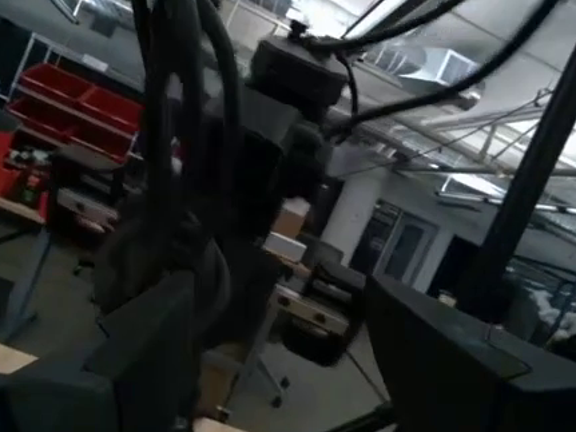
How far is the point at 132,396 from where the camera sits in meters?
0.06

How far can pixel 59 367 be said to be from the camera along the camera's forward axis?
0.189ft

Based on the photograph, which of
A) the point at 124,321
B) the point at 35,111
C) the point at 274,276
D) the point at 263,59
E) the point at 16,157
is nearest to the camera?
the point at 124,321

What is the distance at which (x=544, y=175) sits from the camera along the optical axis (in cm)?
65.3

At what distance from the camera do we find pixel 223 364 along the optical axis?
230.4 centimetres

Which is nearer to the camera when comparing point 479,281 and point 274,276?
point 274,276

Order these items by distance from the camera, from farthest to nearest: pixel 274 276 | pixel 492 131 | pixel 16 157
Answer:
pixel 492 131 > pixel 16 157 > pixel 274 276

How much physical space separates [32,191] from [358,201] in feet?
11.90

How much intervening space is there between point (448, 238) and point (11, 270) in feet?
14.16

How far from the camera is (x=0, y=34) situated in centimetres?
399.4

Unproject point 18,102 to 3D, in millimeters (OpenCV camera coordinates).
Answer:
(-2390, -1009, 3613)

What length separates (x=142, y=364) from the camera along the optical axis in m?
0.07

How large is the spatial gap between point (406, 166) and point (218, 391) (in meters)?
3.54

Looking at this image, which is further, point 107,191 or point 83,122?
point 83,122

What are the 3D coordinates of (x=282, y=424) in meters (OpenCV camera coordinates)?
(-0.038, 1.311, 2.705)

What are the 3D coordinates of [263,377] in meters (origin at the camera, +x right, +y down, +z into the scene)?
(-0.186, 1.212, 3.223)

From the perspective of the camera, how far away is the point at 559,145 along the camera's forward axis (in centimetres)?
65.1

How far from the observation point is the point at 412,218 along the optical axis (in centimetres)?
499.7

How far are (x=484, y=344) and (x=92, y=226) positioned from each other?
0.688ft

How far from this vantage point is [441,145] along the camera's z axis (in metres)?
4.97

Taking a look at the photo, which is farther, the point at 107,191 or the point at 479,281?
the point at 479,281

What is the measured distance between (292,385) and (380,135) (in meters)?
2.94

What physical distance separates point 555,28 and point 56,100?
396.6 cm
